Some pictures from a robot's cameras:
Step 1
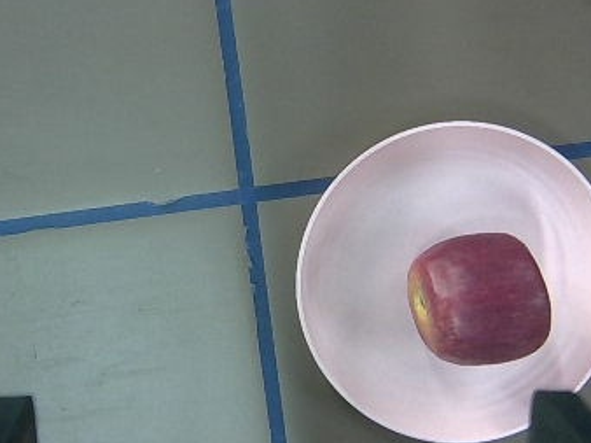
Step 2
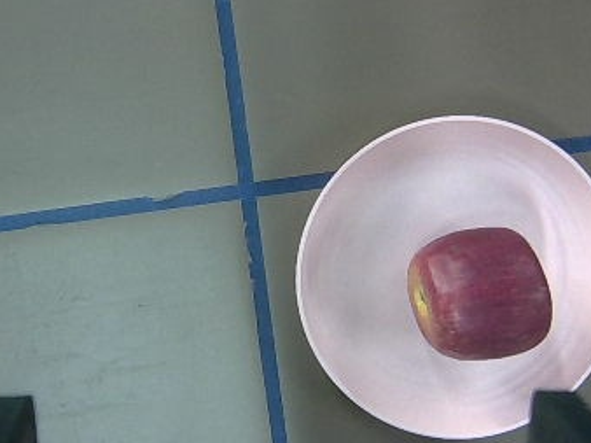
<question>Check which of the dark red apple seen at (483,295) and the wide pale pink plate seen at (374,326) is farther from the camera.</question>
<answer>the wide pale pink plate</answer>
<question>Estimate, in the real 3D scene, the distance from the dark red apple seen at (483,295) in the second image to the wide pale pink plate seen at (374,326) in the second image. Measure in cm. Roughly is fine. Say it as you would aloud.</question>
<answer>nine centimetres</answer>
